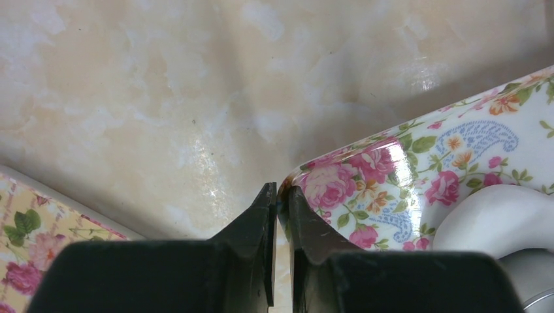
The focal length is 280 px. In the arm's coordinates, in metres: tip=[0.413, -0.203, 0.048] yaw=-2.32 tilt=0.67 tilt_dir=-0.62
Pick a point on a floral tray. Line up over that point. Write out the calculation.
Floral tray: pixel (385, 186)
Where the gripper would land: (282, 190)
Gap right in the picture ≈ 0.056 m
Gap up in the picture ≈ 0.002 m
Picture right, in the arm's axes = (cos(yaw), sin(yaw)) = (cos(-2.32), sin(-2.32)) = (-0.681, -0.732)
Picture up, in the arm's axes = (-sin(yaw), cos(yaw)) = (0.732, -0.681)
Move = gap right × picture right + gap up × picture up = 0.056 × (-0.681, -0.732) + 0.002 × (0.732, -0.681) = (-0.037, -0.042) m
New position = tip + move = (0.413, -0.203) + (-0.037, -0.042) = (0.376, -0.245) m
Distance to move = √((-0.037)² + (-0.042)²) = 0.056 m
Lined up before moving (within 0.02 m)? 0.056 ≥ 0.02, so no
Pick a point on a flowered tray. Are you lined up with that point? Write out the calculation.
Flowered tray: pixel (45, 222)
Where the gripper would land: (282, 190)
Gap right in the picture ≈ -0.173 m
Gap up in the picture ≈ -0.038 m
Picture right, in the arm's axes = (cos(yaw), sin(yaw)) = (cos(-2.32), sin(-2.32)) = (-0.681, -0.732)
Picture up, in the arm's axes = (-sin(yaw), cos(yaw)) = (0.732, -0.681)
Move = gap right × picture right + gap up × picture up = -0.173 × (-0.681, -0.732) + (-0.038) × (0.732, -0.681) = (0.090, 0.153) m
New position = tip + move = (0.413, -0.203) + (0.090, 0.153) = (0.503, -0.050) m
Distance to move = √(0.090² + 0.153²) = 0.178 m
Lined up (within 0.02 m)? 0.178 ≥ 0.02, so no
